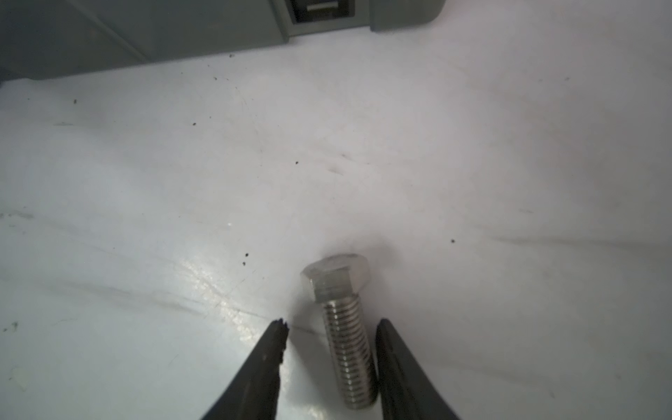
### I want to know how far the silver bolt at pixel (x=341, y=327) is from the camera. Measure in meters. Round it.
0.08 meters

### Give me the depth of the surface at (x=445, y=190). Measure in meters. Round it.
0.10 meters

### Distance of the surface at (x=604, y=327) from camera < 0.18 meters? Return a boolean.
true

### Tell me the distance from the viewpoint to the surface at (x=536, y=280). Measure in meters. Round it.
0.09 meters

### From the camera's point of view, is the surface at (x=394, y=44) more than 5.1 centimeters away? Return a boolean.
true

